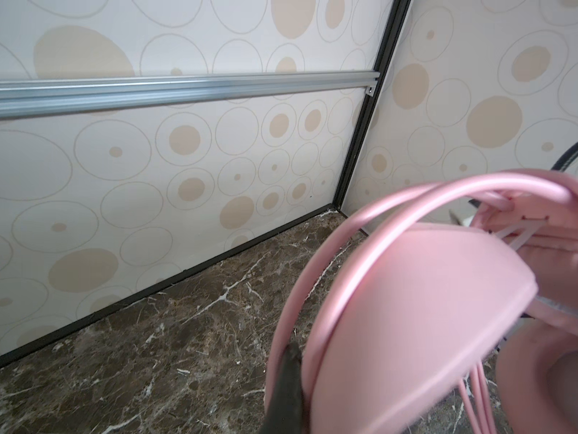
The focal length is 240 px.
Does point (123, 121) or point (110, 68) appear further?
point (123, 121)

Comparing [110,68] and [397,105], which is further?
[397,105]

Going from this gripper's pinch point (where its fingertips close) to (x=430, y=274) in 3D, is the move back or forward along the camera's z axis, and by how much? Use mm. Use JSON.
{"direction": "back", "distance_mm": 30}

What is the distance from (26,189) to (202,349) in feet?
1.273

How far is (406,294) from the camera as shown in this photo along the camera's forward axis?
6.2 centimetres

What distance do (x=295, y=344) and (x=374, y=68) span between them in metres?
0.773

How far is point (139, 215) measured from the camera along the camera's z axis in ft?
1.710

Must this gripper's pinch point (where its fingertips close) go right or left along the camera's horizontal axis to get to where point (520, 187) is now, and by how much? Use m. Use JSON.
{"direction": "right", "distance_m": 0.071}

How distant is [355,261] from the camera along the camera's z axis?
70 millimetres

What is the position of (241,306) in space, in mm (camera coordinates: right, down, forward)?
(-113, 203, 602)

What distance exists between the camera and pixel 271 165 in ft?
2.174

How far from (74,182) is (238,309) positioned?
0.387 meters

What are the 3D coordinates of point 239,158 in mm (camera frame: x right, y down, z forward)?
(-116, -130, 588)

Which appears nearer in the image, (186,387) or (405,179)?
(186,387)

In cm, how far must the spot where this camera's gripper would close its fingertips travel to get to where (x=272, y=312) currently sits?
53.4

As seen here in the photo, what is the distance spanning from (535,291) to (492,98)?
2.125 feet

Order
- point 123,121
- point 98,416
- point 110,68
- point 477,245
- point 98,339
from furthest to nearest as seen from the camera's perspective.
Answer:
1. point 98,339
2. point 98,416
3. point 123,121
4. point 110,68
5. point 477,245

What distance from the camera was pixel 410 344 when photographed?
5.6 centimetres

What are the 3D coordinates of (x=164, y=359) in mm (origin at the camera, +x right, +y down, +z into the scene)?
(-247, 266, 505)

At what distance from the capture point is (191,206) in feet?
1.922

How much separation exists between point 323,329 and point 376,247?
0.027 m

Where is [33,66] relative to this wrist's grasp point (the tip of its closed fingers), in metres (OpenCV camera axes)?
(-0.317, -0.223, 0.225)

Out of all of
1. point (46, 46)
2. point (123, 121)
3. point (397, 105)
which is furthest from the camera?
point (397, 105)

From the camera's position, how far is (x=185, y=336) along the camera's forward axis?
1.769 ft

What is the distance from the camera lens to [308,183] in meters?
0.809

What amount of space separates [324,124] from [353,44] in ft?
0.624

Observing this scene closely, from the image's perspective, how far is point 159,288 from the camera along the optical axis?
2.057 ft
